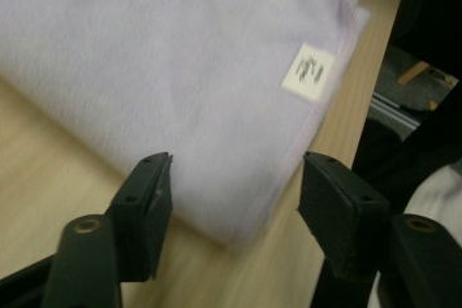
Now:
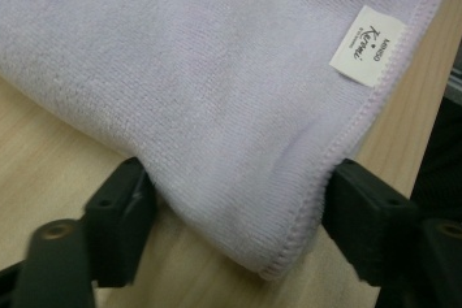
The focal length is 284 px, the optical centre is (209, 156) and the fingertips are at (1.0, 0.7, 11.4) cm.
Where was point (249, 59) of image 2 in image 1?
[215, 85]
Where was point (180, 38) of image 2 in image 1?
[164, 71]
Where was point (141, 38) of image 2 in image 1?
[135, 70]
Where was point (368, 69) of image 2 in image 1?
[310, 90]
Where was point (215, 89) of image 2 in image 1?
[191, 110]
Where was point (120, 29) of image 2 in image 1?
[121, 63]
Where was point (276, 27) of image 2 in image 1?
[237, 61]
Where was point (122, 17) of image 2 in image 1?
[122, 53]
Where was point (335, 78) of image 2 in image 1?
[285, 97]
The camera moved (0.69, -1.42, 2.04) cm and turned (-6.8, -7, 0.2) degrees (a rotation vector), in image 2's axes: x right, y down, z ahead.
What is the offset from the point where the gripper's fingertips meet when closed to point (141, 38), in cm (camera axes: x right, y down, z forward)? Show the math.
Same point in image 1: (135, 70)
Lens distortion: small
Corrected for the turn = (135, 70) rotated by (6.8, 7, -0.2) degrees = (168, 34)
Disparity in x = 168 - 141 = 27 px
Pixels from centre = 168 - 209 = -41 px
Depth = (focal length × move right - pixels from centre × move ahead) / disparity = (284 × 0.69 - (-41) × 2.04) / 27 = (195.96 - (-83.64)) / 27 = 279.6 / 27 = 10.4 cm
Right of the camera = (x - centre x) × depth / focal length = (141 - 209) × 10.4 / 284 = -2.5 cm
Down from the camera = (y - centre y) × depth / focal length = (38 - 156) × 10.4 / 284 = -4.3 cm
Offset = (right, down, depth) - fingertips = (-2.5, -4.3, 10.4) - (1.0, 0.7, 11.4) = (-3.5, -5.0, -1.0) cm
Would the fingertips close on that exact spot? no
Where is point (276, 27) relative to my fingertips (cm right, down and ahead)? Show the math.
Same point in image 1: (237, 61)
Lens distortion: small
Corrected for the turn = (237, 61) rotated by (6.8, 7, -0.2) degrees = (275, 19)
Disparity in y = 19 - 27 = -8 px, too small to triangulate
Depth ≈ 12.3 cm
Right of the camera = (x - centre x) × depth / focal length = (276 - 209) × 12.3 / 284 = 2.9 cm
Down from the camera = (y - centre y) × depth / focal length = (27 - 156) × 12.3 / 284 = -5.6 cm
Offset = (right, down, depth) - fingertips = (2.9, -5.6, 12.3) - (1.0, 0.7, 11.4) = (1.9, -6.3, 0.9) cm
Would the fingertips close on that exact spot? no
